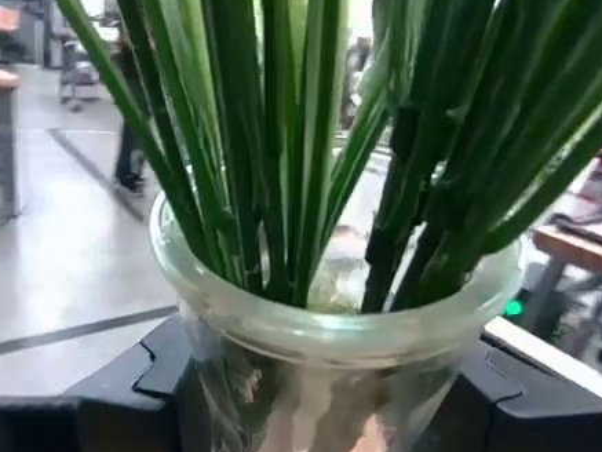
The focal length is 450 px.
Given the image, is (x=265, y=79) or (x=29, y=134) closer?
(x=265, y=79)

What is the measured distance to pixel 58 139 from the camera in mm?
4440

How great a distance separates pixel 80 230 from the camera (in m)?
2.758

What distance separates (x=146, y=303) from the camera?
7.181 ft

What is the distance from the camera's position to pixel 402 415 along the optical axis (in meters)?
0.068

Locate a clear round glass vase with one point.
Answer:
[335, 345]

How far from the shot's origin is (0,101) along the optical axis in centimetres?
246.4

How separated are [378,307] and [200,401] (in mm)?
36

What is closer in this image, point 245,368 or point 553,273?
point 245,368

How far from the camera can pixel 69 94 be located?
590.6 centimetres

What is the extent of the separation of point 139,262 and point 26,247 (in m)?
0.632

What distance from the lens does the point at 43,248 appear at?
244.4cm

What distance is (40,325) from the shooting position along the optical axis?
72.28 inches

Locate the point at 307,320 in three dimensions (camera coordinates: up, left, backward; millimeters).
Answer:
(-12, -1, -57)

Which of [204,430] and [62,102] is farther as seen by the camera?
[62,102]

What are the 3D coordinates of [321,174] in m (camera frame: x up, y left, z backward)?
(0.007, -0.003, -0.065)

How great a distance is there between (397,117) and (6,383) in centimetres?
188.3
